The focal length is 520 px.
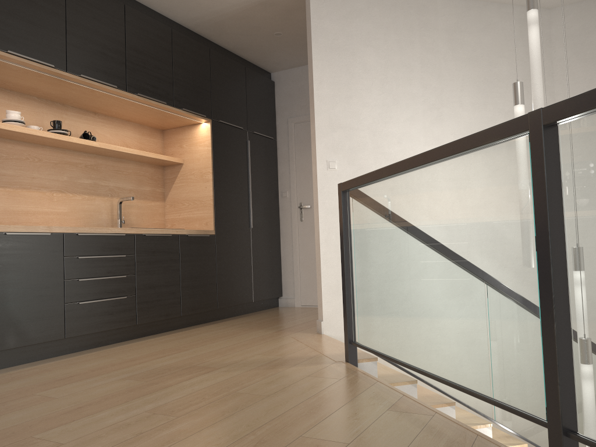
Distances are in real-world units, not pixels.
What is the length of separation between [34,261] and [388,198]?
2.24 metres

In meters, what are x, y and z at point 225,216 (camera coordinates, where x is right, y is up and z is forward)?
(-0.70, 0.06, 4.99)

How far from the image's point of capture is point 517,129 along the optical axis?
5.02ft

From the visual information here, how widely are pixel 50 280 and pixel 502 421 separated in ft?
9.68

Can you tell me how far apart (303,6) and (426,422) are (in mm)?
3627

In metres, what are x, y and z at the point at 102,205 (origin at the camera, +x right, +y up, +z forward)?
(-1.68, 0.15, 4.43)

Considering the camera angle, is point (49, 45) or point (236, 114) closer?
point (49, 45)

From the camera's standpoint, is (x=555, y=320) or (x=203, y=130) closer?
(x=555, y=320)

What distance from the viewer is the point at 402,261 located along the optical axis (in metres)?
2.28

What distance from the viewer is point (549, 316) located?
1421 millimetres

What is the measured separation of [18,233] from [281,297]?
10.6 feet

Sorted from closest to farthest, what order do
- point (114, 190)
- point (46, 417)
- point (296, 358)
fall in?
point (46, 417) → point (296, 358) → point (114, 190)

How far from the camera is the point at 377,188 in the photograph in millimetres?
2504

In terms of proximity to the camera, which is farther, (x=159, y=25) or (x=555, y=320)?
(x=159, y=25)

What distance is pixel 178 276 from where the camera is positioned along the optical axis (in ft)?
14.3

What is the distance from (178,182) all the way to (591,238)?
420 cm

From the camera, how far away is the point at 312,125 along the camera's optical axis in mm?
3974

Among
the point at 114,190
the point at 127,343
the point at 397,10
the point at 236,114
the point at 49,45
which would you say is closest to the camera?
the point at 49,45

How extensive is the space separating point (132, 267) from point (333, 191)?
163 centimetres

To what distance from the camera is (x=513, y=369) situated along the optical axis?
1600 millimetres

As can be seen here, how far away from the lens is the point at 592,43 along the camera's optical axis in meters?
4.45

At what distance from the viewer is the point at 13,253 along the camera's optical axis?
3094 millimetres

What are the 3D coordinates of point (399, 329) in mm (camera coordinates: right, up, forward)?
(456, -477, 2318)
